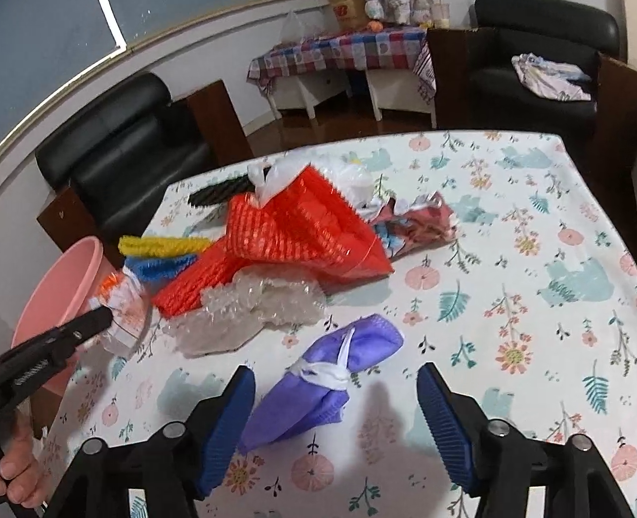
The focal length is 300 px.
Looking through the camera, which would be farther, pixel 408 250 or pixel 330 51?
pixel 330 51

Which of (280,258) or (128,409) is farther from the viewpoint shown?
(128,409)

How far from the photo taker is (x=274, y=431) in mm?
124

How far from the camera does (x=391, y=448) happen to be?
12.4 cm

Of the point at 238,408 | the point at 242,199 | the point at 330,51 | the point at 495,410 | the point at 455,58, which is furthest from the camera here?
the point at 330,51

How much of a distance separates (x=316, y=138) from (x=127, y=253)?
1.588 metres

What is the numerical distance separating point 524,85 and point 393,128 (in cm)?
76.1

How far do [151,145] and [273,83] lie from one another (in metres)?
1.011

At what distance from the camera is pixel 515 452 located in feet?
0.175

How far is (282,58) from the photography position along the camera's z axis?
162.0 cm

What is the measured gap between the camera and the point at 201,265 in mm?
220

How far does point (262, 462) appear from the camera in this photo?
0.135m

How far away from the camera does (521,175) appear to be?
0.238 metres

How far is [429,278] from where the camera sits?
0.192m

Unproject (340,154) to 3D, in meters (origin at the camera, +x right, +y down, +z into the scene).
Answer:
(0.024, -0.118, 0.328)

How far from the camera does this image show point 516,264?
17.7cm

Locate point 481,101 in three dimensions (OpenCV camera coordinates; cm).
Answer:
(65.6, -68.3, 101.6)

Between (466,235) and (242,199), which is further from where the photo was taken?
(466,235)

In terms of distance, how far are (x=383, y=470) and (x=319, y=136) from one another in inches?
68.34

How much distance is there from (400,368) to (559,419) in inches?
3.78

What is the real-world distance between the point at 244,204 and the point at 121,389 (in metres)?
0.185

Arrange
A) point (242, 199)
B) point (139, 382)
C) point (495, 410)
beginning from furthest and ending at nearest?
point (139, 382), point (242, 199), point (495, 410)

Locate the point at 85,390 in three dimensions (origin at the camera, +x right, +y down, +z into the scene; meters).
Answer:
(-0.225, 0.115, 0.205)
